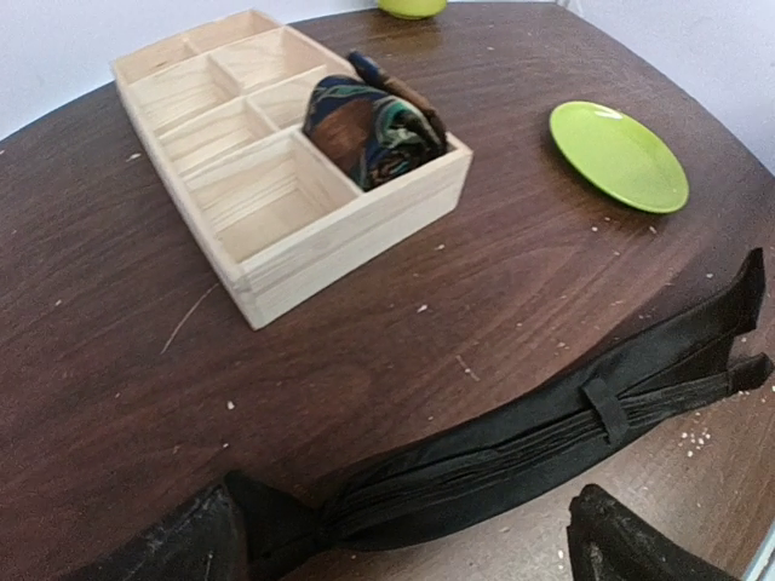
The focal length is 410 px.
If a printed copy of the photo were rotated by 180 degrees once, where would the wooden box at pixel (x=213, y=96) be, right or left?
right

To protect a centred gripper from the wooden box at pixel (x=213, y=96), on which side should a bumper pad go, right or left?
left

